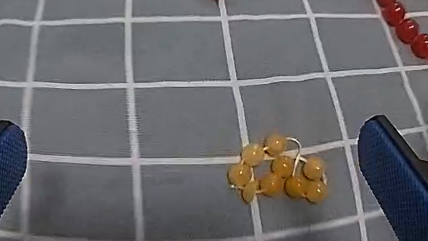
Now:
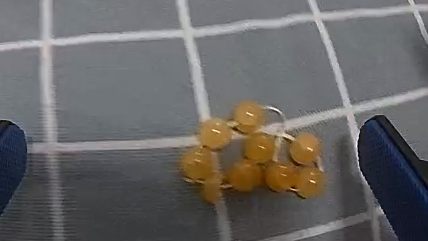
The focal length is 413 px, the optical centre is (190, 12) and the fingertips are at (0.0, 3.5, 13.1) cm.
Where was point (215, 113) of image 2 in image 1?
[252, 141]
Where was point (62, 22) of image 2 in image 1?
[141, 70]
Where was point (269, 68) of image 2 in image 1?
[291, 110]
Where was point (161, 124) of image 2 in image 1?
[214, 147]
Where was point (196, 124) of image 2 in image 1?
[239, 148]
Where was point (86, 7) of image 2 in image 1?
[159, 59]
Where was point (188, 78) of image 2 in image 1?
[235, 115]
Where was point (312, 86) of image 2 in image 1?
[321, 124]
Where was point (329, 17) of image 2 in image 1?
[336, 74]
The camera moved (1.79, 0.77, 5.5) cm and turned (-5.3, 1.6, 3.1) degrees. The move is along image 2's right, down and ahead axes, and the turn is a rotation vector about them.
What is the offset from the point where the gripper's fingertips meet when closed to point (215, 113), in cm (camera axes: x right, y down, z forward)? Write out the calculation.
Same point in image 1: (252, 141)
Lens distortion: too large to triangulate
Depth by eye ≈ 13.0 cm
Right of the camera = (x - centre x) * depth / focal length = (215 - 190) * 13.0 / 413 = 0.8 cm
Down from the camera = (y - centre y) * depth / focal length = (113 - 12) * 13.0 / 413 = 3.2 cm
Offset = (right, down, depth) - fingertips = (0.8, 3.2, 13.0) - (0.0, 3.5, 13.1) = (0.8, -0.3, -0.1) cm
Would the fingertips close on that exact spot? yes
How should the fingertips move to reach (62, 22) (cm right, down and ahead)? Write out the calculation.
Same point in image 1: (141, 70)
Lens distortion: small
Without the rotation = (141, 70) rotated by (5.3, -1.6, -3.1) degrees = (132, 34)
Disparity in x = 132 - 62 = 70 px
Pixels from centre = 132 - 190 = -58 px
Depth = (focal length * move right - pixels from centre * move ahead) / disparity = (413 * 1.79 - (-58) * 5.5) / 70 = (739.27 - (-319)) / 70 = 1058.27 / 70 = 15.1 cm
Right of the camera = (x - centre x) * depth / focal length = (62 - 190) * 15.1 / 413 = -4.7 cm
Down from the camera = (y - centre y) * depth / focal length = (22 - 12) * 15.1 / 413 = 0.4 cm
Offset = (right, down, depth) - fingertips = (-4.7, 0.4, 15.1) - (0.0, 3.5, 13.1) = (-4.7, -3.1, 2.0) cm
Would the fingertips close on that exact spot? no
